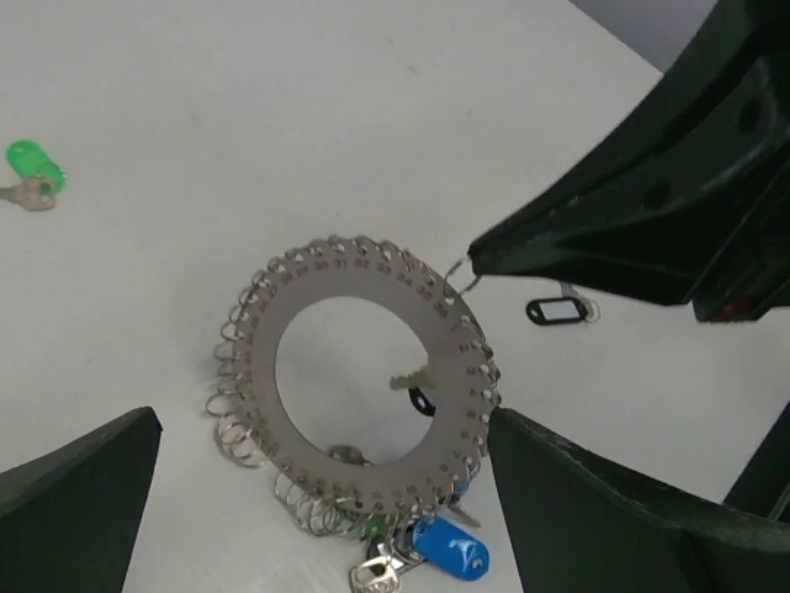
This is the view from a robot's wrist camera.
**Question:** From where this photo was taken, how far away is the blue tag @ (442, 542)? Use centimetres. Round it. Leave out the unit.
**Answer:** 29

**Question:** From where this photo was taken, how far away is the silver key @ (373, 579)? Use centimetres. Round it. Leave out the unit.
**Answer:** 29

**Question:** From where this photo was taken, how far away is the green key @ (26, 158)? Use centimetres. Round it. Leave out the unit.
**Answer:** 37

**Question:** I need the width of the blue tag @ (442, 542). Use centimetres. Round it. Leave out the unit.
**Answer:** 2

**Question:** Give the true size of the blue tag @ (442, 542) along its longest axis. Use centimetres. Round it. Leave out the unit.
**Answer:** 4

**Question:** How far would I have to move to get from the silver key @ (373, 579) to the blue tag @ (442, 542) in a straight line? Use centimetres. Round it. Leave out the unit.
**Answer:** 4

